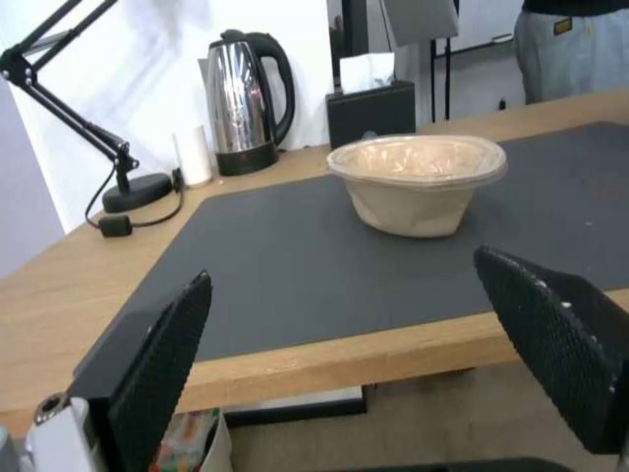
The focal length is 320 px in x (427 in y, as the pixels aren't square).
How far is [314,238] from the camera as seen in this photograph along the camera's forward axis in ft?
1.242

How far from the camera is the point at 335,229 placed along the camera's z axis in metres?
0.390

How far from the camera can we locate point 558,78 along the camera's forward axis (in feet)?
3.512

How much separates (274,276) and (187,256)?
137 mm

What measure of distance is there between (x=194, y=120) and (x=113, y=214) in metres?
0.270

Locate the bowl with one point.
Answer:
(420, 177)

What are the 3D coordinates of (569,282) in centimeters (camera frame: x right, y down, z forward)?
(7.1, 0.8, 9.0)

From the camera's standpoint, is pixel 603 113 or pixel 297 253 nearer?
pixel 297 253

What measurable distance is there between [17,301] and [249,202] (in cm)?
30.5

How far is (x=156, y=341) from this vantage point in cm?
8.4

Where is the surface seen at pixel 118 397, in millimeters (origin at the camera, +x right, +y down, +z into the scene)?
(-43, 25, 70)

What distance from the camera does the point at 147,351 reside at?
0.081 metres

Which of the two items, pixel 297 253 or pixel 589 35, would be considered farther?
pixel 589 35

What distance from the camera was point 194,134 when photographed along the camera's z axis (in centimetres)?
63.3

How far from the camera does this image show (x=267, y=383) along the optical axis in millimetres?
227

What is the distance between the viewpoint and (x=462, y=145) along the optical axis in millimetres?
364

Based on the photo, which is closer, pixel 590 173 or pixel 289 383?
pixel 289 383

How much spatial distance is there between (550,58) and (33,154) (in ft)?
5.092
